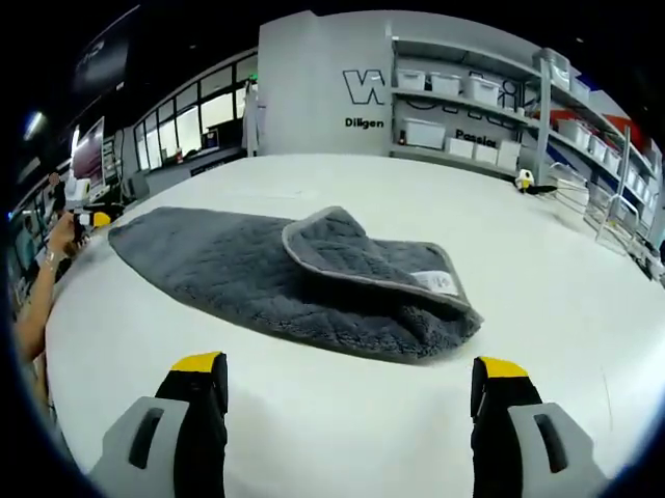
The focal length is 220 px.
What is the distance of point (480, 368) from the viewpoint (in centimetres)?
8.2

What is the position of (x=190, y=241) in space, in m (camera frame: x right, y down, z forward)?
(-0.234, -0.027, 0.275)

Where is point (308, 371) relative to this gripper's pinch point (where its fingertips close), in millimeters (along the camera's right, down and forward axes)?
(-37, 23, 9)

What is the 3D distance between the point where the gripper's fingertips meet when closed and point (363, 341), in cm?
2.1

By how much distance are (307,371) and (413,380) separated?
7.3cm

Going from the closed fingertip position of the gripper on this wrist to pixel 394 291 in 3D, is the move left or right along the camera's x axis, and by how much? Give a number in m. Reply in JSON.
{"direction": "right", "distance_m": 0.024}

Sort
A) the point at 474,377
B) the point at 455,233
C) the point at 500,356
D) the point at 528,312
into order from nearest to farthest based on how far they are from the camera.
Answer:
1. the point at 474,377
2. the point at 500,356
3. the point at 528,312
4. the point at 455,233

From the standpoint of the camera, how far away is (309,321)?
0.160m

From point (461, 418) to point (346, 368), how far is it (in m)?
0.089

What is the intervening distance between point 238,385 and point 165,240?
0.304 meters

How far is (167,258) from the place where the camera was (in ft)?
0.778

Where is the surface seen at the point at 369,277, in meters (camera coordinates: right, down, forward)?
(0.018, 0.013, 0.157)

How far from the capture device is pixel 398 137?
2.186 m

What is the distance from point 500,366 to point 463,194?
513 millimetres

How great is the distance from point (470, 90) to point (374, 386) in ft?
7.309

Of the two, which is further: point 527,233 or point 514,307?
point 527,233

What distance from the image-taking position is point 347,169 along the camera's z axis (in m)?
0.648

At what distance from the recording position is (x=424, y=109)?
1925 millimetres

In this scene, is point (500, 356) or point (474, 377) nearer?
point (474, 377)

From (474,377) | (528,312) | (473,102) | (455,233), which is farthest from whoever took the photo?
(473,102)

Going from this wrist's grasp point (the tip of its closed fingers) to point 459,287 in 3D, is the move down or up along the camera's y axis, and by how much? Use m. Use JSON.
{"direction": "up", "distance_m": 0.027}

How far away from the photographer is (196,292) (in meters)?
0.186

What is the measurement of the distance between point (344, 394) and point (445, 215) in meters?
0.342

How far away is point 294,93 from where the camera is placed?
2.086 meters

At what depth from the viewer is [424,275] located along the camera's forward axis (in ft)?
0.685

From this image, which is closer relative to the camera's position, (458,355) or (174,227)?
(458,355)

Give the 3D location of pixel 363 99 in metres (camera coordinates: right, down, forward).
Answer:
(0.212, -1.854, 2.051)
